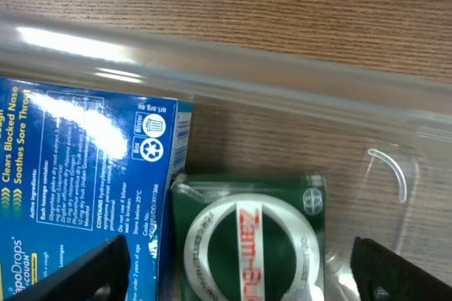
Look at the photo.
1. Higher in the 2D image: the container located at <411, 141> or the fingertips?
the container located at <411, 141>
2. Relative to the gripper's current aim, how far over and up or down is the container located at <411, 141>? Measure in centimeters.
7.9 centimeters right and 1.8 centimeters up
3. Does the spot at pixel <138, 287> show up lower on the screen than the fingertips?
yes
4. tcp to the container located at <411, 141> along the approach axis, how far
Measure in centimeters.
about 5.3 centimeters
